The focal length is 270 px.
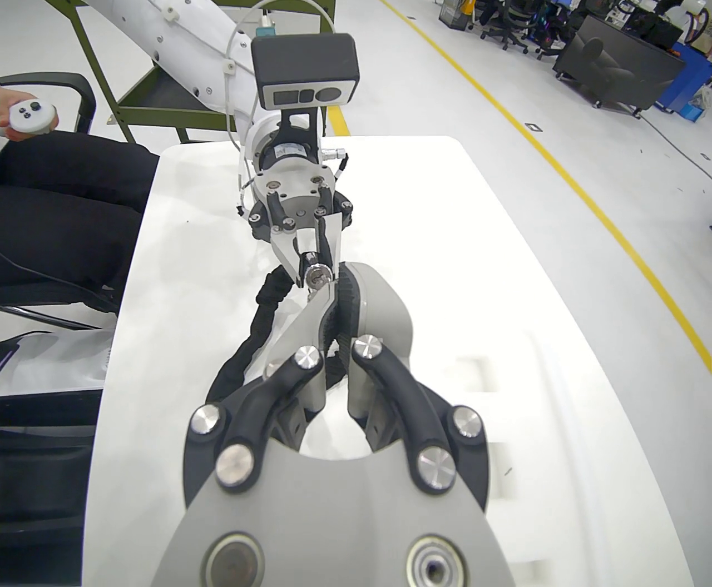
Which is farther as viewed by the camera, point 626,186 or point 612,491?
point 626,186

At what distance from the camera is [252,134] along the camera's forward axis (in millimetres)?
271

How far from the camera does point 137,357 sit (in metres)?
0.293

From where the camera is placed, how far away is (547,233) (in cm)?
138.6

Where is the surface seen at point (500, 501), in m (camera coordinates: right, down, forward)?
(0.143, 0.199, 0.226)

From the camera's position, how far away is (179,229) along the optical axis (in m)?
0.385

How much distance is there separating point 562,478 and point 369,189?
455mm

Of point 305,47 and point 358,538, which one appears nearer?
point 358,538

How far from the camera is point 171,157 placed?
1.520ft

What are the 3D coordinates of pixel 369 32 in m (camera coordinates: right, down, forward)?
(0.269, -2.787, 2.760)

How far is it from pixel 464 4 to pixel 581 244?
3.791 meters

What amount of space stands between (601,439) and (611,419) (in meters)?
0.034

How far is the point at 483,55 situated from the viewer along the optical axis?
2.775 m

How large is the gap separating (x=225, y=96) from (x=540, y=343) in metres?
0.457

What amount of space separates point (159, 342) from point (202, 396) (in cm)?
8.5

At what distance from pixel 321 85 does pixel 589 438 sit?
1.475 ft

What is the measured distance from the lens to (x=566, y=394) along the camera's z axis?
28.7 cm

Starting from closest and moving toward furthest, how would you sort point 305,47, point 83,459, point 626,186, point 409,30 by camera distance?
1. point 305,47
2. point 83,459
3. point 626,186
4. point 409,30

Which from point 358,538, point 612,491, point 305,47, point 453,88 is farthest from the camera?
point 453,88

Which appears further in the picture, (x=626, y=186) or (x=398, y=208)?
(x=626, y=186)

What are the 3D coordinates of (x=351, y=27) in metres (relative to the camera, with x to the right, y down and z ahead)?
(0.074, -2.882, 2.795)

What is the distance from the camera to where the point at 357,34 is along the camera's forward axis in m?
2.681

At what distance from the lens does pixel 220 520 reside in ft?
0.165
